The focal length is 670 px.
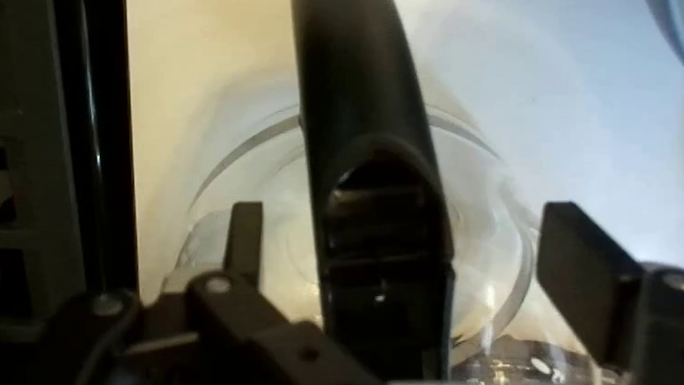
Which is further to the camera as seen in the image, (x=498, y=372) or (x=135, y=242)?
(x=498, y=372)

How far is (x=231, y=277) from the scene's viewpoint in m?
0.122

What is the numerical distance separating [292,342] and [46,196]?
179mm

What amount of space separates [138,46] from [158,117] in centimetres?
3.1

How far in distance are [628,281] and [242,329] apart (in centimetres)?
7.4

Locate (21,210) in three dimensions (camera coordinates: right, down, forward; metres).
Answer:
(-0.122, 0.007, 0.247)

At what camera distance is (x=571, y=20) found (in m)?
0.256

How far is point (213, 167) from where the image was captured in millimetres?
278

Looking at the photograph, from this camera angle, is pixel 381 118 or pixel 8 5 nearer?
pixel 381 118

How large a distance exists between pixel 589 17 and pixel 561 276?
0.447ft

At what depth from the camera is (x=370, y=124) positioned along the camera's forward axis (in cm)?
14.0

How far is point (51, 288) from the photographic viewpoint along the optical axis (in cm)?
26.6

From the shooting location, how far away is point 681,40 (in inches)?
7.40

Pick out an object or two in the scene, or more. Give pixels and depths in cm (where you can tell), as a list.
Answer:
- glass [485,215]
- black handle [367,88]: 14.7 cm

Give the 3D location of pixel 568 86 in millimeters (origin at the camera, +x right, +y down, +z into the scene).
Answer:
(88, -42, 272)

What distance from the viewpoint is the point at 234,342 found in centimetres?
10.2

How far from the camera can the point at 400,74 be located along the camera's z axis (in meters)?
0.154

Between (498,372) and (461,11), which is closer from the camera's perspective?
(461,11)
